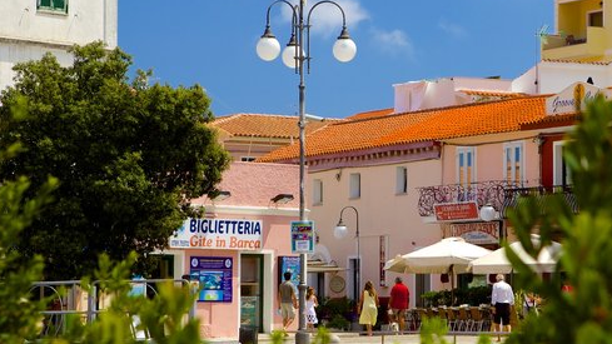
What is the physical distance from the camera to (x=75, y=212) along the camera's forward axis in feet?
96.3

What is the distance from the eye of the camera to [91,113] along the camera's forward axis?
98.8ft

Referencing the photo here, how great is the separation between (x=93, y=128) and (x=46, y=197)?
24033mm

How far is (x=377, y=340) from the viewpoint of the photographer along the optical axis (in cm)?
3962

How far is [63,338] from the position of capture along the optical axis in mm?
5550

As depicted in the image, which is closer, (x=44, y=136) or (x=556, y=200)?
(x=556, y=200)

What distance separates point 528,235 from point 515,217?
10 centimetres

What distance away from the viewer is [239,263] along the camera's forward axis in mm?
42383

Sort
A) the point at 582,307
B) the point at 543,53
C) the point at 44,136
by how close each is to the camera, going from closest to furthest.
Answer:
the point at 582,307 → the point at 44,136 → the point at 543,53

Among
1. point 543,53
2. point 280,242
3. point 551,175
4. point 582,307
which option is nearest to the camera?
point 582,307

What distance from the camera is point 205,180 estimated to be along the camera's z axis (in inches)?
1247

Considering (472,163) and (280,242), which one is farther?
(472,163)

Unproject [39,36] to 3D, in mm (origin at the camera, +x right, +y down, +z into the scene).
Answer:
(-5047, -2563, 34672)

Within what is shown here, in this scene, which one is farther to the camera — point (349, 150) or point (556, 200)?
point (349, 150)

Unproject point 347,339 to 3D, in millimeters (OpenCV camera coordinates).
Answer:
(954, 3869, 42024)

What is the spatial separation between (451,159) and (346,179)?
5484 mm

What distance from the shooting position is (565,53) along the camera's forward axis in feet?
241

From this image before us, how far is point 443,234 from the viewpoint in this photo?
58433 millimetres

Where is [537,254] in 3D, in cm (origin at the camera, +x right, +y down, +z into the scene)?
(55, 19, 427)

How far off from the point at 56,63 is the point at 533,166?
2608 cm

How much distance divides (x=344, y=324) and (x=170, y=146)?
22.8 m

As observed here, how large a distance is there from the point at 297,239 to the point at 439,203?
23.8m

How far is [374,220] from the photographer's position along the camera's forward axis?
61798mm
